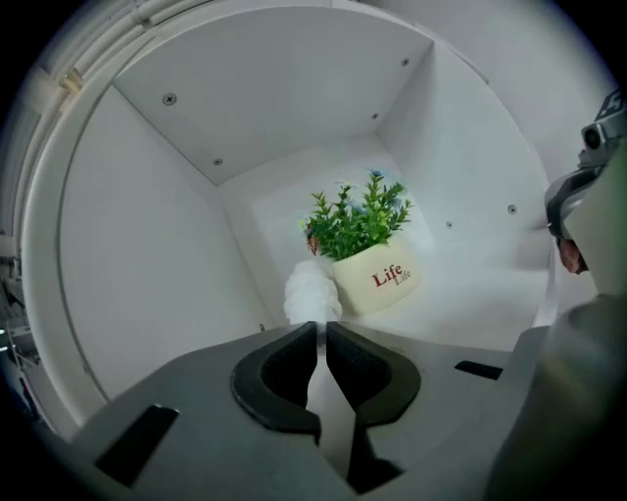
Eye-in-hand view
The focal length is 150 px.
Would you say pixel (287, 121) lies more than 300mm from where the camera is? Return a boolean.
False
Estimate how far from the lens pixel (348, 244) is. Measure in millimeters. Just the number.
181
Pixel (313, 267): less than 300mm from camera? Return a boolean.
True
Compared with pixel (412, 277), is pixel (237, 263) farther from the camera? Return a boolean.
True
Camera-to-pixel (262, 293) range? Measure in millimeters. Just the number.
244
